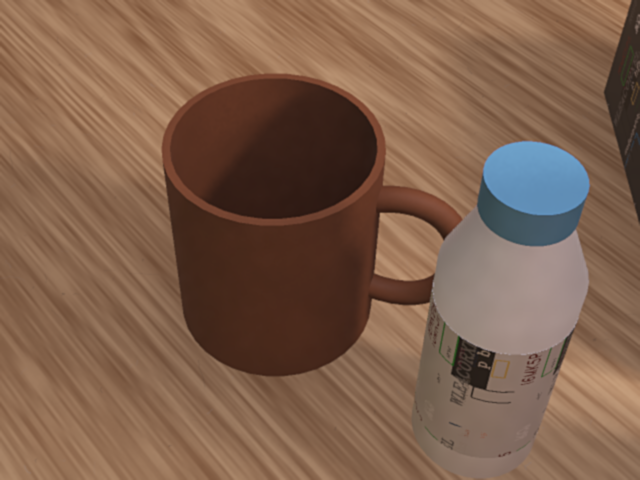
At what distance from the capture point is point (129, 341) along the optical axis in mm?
400

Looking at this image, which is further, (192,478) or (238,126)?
(238,126)

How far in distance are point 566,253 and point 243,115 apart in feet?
0.50

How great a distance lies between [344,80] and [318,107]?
138mm

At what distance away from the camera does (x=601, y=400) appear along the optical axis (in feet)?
1.26

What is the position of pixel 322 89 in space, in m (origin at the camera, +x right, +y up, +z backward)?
(0.001, 0.057, -0.374)

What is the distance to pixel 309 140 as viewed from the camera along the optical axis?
1.301 feet

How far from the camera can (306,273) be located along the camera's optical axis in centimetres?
34.6

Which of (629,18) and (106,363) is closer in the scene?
(106,363)

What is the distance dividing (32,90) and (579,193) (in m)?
0.32

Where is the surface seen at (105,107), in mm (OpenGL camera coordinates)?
(-109, 67, -497)

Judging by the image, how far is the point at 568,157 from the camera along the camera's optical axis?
0.28 metres

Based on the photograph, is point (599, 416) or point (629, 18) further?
point (629, 18)

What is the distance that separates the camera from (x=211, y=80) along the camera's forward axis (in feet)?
1.68

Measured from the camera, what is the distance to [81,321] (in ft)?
1.33

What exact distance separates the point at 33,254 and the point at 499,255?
22.9 cm

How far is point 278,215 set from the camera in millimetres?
433
